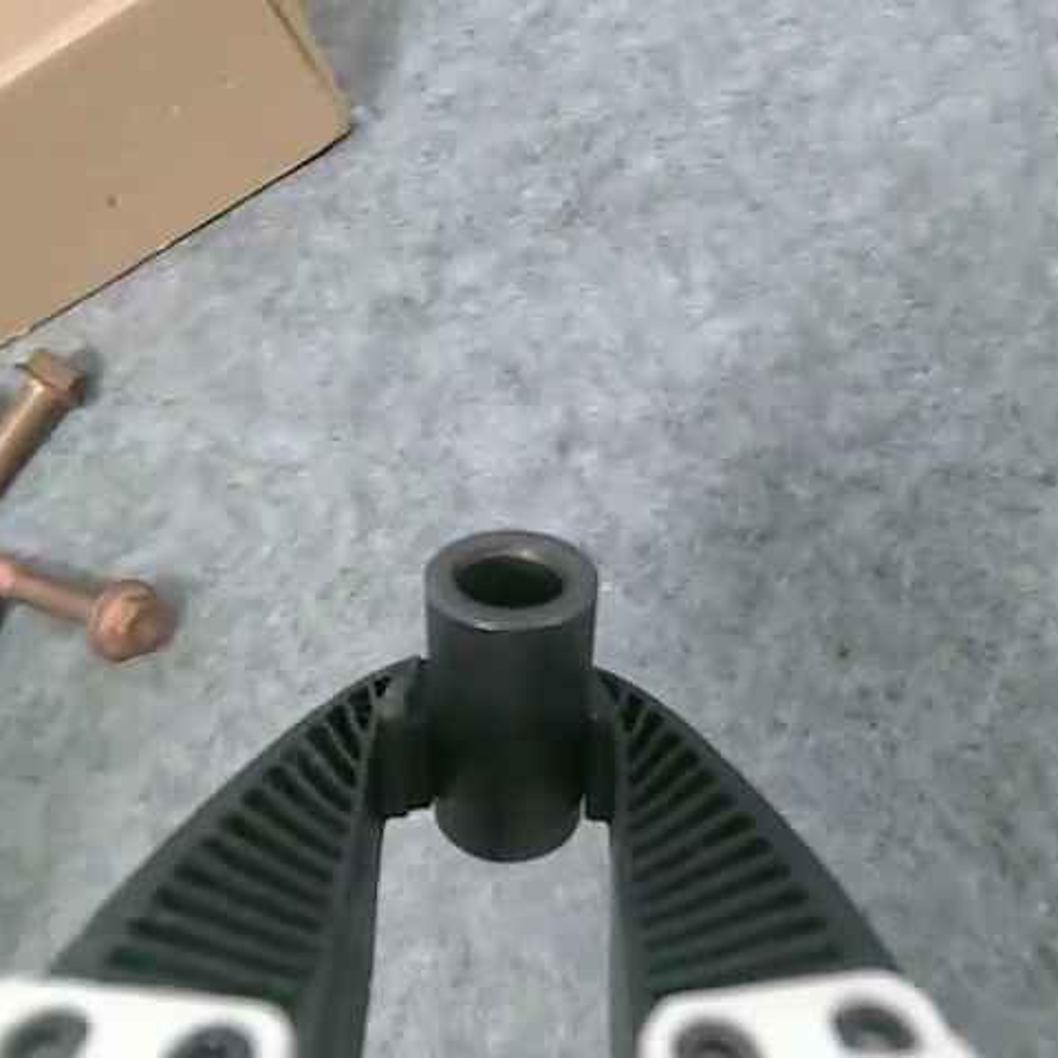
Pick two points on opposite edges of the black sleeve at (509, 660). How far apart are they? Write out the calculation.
True size ~ 4.1 cm
Edge pixels: (505, 861), (512, 530)
Size in the image = sqrt((512 - 505)**2 + (861 - 530)**2) = 331 px
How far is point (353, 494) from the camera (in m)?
0.256
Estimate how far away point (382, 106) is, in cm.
29.9
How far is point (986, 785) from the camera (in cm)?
19.8
